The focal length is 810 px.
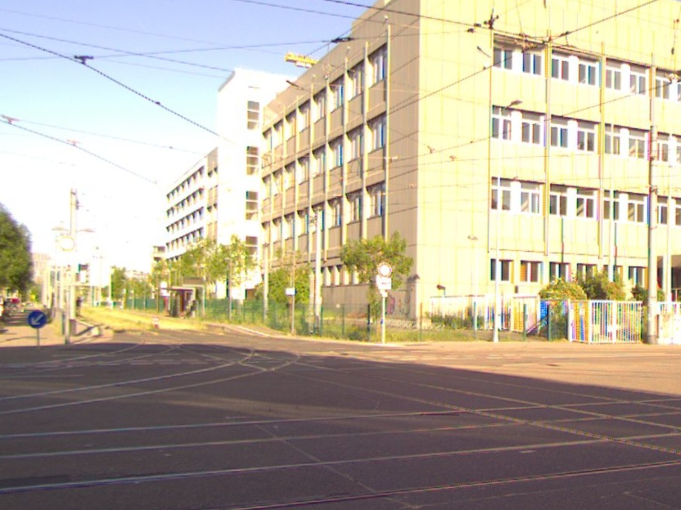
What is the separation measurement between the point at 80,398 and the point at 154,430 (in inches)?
169

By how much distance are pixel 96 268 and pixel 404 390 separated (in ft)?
95.1

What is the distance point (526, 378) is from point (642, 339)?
2036 centimetres

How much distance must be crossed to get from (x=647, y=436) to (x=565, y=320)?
28.3 metres

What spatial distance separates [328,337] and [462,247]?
13682 millimetres

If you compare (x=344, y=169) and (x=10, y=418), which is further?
(x=344, y=169)

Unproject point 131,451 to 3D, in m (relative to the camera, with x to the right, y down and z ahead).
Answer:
(-2.26, 2.09, 9.34)

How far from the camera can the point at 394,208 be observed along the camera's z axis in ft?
178

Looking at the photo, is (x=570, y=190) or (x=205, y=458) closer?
(x=205, y=458)

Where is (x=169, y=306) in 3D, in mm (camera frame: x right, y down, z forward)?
(-16001, 4865, 81708)

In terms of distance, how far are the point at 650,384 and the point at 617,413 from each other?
4814mm

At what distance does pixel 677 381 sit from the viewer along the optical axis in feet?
54.1

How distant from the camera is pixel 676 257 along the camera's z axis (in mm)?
54712

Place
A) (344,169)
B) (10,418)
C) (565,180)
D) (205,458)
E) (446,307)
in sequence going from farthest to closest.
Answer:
1. (344,169)
2. (565,180)
3. (446,307)
4. (10,418)
5. (205,458)

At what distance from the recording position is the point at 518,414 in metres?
11.6

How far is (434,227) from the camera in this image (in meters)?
52.0

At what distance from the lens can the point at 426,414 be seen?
1188 centimetres

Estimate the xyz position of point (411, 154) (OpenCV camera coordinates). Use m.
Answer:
(4.61, -6.18, 52.09)

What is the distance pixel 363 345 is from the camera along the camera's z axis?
3415 centimetres

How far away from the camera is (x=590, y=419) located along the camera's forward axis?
36.4ft

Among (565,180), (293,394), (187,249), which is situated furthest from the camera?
(187,249)

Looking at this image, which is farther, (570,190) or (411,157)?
(570,190)

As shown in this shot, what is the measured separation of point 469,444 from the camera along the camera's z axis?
9225 millimetres
